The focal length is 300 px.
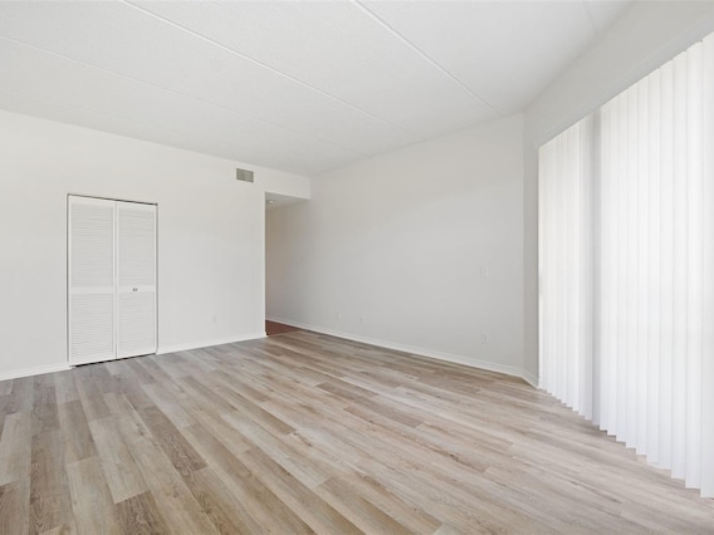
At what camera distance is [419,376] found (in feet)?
11.0

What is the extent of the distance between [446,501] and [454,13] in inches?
115

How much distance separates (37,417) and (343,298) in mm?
3781

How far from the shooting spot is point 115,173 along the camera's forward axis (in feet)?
13.5

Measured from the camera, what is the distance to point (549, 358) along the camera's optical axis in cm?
280

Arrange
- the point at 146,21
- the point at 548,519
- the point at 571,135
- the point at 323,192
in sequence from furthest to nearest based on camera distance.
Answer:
the point at 323,192 → the point at 571,135 → the point at 146,21 → the point at 548,519

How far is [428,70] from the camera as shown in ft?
8.52

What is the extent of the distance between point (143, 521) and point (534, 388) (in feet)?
10.3

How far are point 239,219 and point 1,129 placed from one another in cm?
266

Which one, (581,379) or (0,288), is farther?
(0,288)

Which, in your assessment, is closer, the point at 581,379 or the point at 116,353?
the point at 581,379

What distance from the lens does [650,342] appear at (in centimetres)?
180

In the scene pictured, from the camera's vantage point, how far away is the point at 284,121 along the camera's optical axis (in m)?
3.62

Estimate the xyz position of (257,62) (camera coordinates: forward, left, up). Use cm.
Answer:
(252, 82, 170)

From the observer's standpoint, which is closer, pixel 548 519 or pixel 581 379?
pixel 548 519

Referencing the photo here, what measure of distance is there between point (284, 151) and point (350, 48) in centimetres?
256

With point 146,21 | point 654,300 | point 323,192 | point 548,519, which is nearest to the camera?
point 548,519

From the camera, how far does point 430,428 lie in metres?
2.22

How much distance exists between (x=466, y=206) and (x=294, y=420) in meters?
3.04

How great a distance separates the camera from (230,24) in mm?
2118

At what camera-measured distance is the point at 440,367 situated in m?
3.66

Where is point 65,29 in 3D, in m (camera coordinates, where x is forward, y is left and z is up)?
(2.21, 2.04, 1.67)

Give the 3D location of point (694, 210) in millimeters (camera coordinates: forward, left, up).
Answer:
(1540, -1837, 310)
